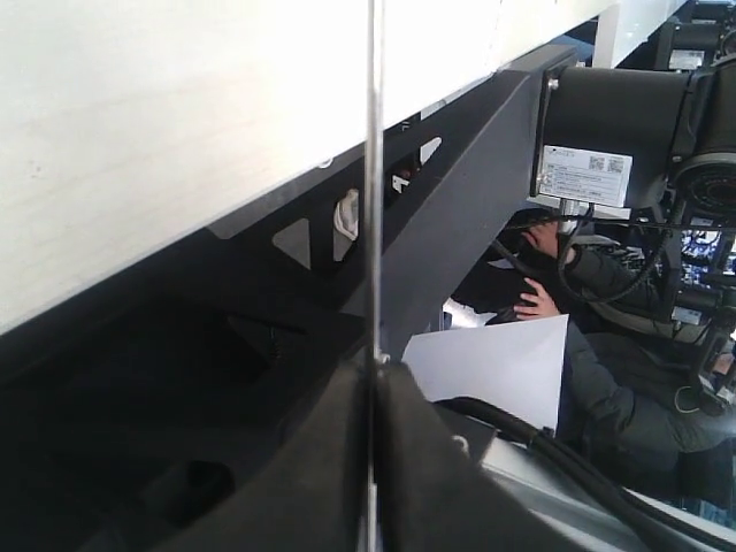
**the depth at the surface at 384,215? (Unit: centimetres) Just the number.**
40.2

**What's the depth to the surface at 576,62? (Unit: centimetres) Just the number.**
43.8

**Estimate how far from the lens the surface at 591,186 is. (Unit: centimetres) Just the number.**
41.1

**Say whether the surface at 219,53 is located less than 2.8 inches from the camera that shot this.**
No

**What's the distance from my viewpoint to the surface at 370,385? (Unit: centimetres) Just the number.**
10.4

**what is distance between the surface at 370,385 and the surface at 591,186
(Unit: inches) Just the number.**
14.0

